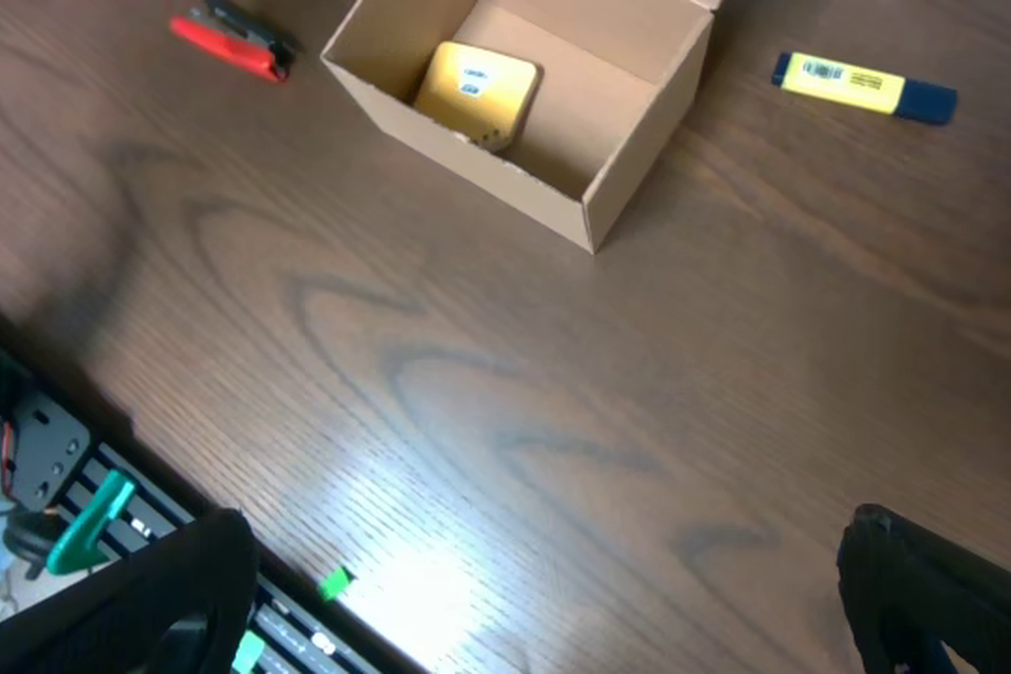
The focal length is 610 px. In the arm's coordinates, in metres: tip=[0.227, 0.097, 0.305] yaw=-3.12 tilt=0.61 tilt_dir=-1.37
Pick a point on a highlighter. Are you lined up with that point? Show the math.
Highlighter: pixel (813, 75)
Going straight down, the gripper lands at: (601, 469)
Gap right in the picture ≈ 0.148 m
Gap up in the picture ≈ 0.264 m
Picture right, in the arm's axes = (cos(yaw), sin(yaw)) = (cos(-3.12), sin(-3.12)) = (-1.000, -0.022)
Picture up, in the arm's axes = (-sin(yaw), cos(yaw)) = (0.022, -1.000)
Move = gap right · picture right + gap up · picture up = 0.148 · (-1.000, -0.022) + 0.264 · (0.022, -1.000) = (-0.142, -0.267) m
Target = tip + move = (0.227, 0.097) + (-0.142, -0.267) = (0.085, -0.170) m
Distance to move = √((-0.142)² + (-0.267)²) = 0.302 m
Lined up (within 0.02 m)? 0.302 ≥ 0.02, so no
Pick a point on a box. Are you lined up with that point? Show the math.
Box: pixel (616, 49)
Going straight down, the gripper lands at: (601, 469)
Gap right in the picture ≈ 0.015 m
Gap up in the picture ≈ 0.288 m
Picture right, in the arm's axes = (cos(yaw), sin(yaw)) = (cos(-3.12), sin(-3.12)) = (-1.000, -0.022)
Picture up, in the arm's axes = (-sin(yaw), cos(yaw)) = (0.022, -1.000)
Move = gap right · picture right + gap up · picture up = 0.015 · (-1.000, -0.022) + 0.288 · (0.022, -1.000) = (-0.009, -0.288) m
Target = tip + move = (0.227, 0.097) + (-0.009, -0.288) = (0.218, -0.191) m
Distance to move = √((-0.009)² + (-0.288)²) = 0.288 m
Lined up (within 0.02 m)? 0.288 ≥ 0.02, so no
